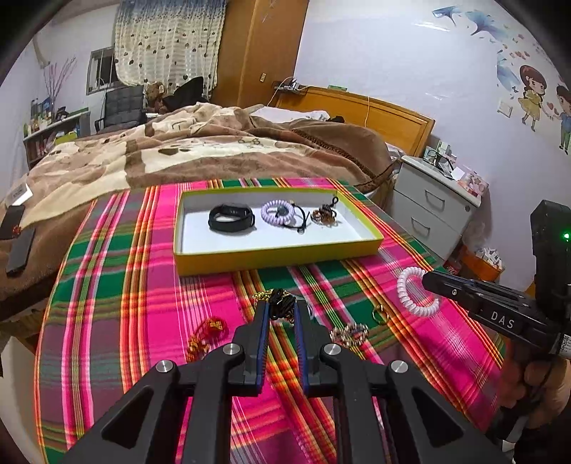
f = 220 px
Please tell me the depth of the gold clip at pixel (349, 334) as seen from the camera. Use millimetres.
204 mm
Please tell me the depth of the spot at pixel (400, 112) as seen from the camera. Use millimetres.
1019 mm
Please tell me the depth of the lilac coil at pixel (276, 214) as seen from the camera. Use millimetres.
342 mm
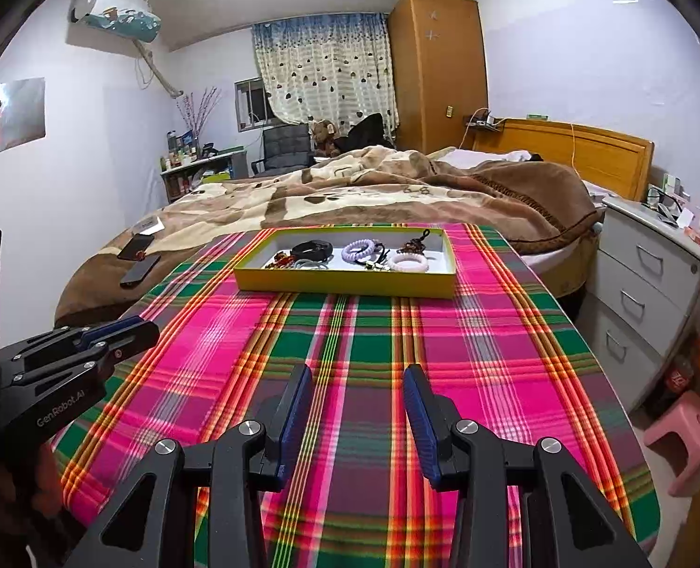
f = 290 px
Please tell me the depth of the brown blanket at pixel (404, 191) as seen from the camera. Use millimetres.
1026 mm
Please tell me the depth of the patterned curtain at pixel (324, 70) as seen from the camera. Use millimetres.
2188 mm
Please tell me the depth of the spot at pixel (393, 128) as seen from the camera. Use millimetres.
2462 mm
